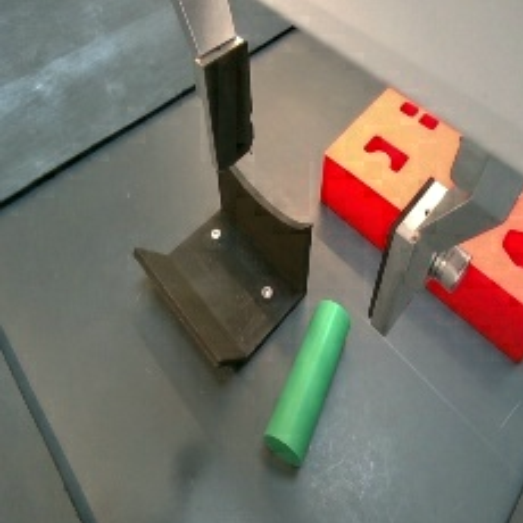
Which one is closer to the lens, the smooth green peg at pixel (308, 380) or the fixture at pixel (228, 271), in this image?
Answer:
smooth green peg
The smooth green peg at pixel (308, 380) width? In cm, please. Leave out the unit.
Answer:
3
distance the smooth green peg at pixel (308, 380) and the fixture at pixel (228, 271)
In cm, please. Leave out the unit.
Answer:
12
